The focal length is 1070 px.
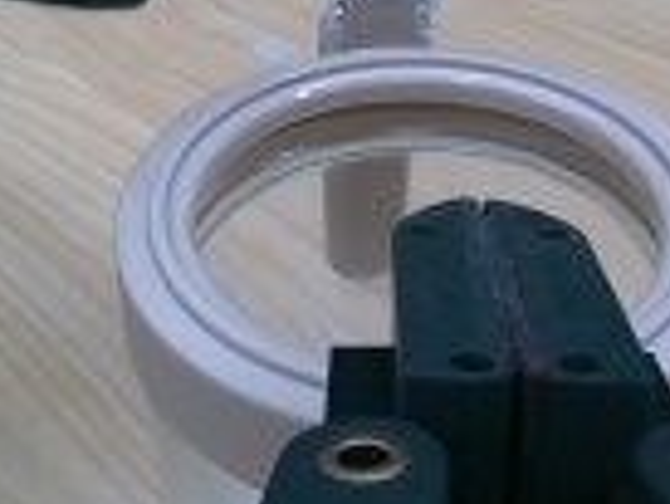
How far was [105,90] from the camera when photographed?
0.34 m

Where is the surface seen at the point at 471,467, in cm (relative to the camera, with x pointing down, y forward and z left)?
(1.6, 8.1, -1.1)

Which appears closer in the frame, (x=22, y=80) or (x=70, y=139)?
(x=70, y=139)

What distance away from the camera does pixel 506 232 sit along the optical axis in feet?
0.36

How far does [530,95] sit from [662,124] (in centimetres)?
2.0

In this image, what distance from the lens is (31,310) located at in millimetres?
259

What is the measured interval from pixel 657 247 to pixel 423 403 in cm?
6.3

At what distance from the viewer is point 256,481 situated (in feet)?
0.40

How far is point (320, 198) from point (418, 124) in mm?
19

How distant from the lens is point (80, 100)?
33.2 cm

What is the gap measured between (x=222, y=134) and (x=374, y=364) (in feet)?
0.22

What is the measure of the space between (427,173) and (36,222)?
149mm

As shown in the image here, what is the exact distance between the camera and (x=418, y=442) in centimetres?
7.5

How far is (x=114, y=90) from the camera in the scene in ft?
1.11

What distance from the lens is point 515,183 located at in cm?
16.4

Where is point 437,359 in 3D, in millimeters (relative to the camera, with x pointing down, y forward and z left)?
(8, 82, -8)

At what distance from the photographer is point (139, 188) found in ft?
0.46

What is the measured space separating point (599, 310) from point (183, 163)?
0.07m

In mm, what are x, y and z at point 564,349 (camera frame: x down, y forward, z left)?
(8, 82, -18)
